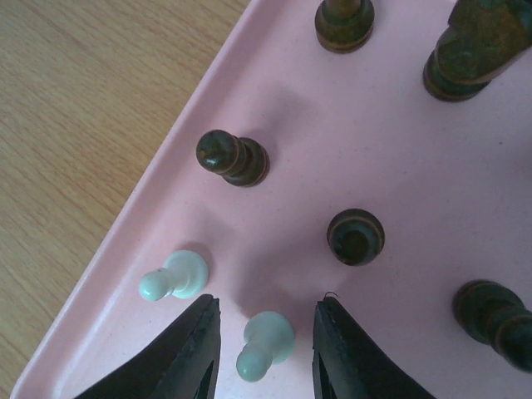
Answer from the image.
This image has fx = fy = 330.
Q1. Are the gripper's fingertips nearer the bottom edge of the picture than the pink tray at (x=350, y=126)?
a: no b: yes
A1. b

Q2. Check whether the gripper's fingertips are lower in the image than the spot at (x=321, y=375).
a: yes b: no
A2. b

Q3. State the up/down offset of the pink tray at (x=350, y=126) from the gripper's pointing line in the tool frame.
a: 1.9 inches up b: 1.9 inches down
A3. a

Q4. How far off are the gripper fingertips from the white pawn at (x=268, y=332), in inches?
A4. 0.2 inches

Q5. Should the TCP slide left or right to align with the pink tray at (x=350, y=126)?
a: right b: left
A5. a

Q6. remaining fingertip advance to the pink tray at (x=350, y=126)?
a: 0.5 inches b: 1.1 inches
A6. b

